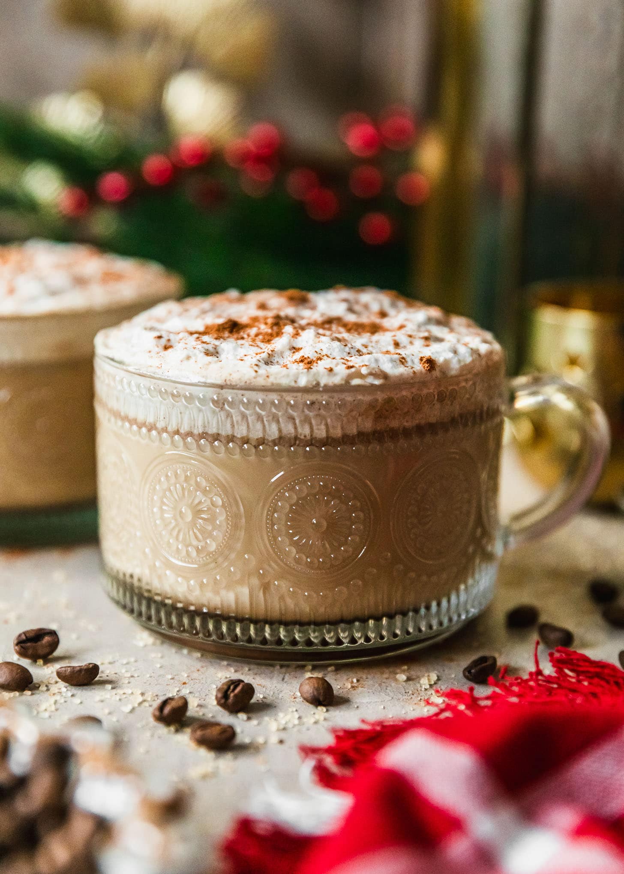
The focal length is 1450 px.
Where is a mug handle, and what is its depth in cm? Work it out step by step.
Location: (580, 462)
Edges: (550, 531), (566, 382)
Apparent size = sqrt((566 - 550)**2 + (531 - 382)**2) = 150 px
Real size ~ 3.8 cm
Depth = focal length * real size / apparent size = 1450 * 3.8 / 150 = 36.7 cm
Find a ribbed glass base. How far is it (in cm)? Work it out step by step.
Location: (307, 634)
Edges: (126, 611), (487, 603)
Apparent size = sqrt((487 - 126)**2 + (611 - 603)**2) = 361 px
Real size ~ 8.4 cm
Depth = focal length * real size / apparent size = 1450 * 8.4 / 361 = 33.7 cm
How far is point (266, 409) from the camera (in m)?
0.315
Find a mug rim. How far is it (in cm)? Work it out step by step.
Location: (310, 391)
Edges: (94, 356), (502, 380)
Apparent size = sqrt((502 - 94)**2 + (380 - 356)**2) = 409 px
Real size ~ 8.9 cm
Depth = focal length * real size / apparent size = 1450 * 8.9 / 409 = 31.6 cm
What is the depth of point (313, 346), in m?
0.324
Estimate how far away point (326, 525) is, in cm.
32.1
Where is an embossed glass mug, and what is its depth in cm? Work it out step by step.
Location: (316, 506)
Edges: (102, 523), (595, 481)
Apparent size = sqrt((595 - 102)**2 + (523 - 481)**2) = 495 px
Real size ~ 11.2 cm
Depth = focal length * real size / apparent size = 1450 * 11.2 / 495 = 32.8 cm
